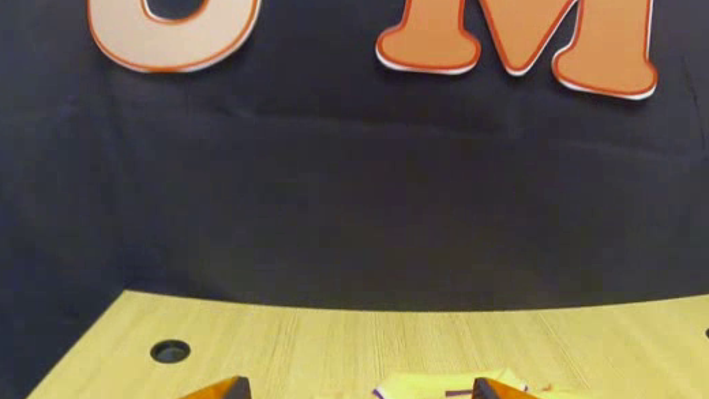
[request] how much behind the surface at (x=112, y=90) is the surface at (x=229, y=251)
Measure in cm. Round it. Digits only.
[reply] 9
[request] I want to know how far the surface at (x=227, y=101) is from the camera. Measure in cm. Round it. Digits only.
[reply] 52
[request] Need depth of the surface at (x=570, y=87) from the camera. Measure in cm. Round it. Digits only.
[reply] 47
[request] Depth to the surface at (x=379, y=392), please. Measure in cm. Round it. Digits only.
[reply] 46
[request] I want to know how far the surface at (x=611, y=360) is from the camera. Measure in cm. Round it. Digits only.
[reply] 50
[request] I'm wondering how far the surface at (x=600, y=131) is from the surface at (x=112, y=90). Measure in cm. Round it. Digits only.
[reply] 66
[request] What's the depth of the surface at (x=600, y=131) in this frame in cm? Round it. Digits only.
[reply] 50
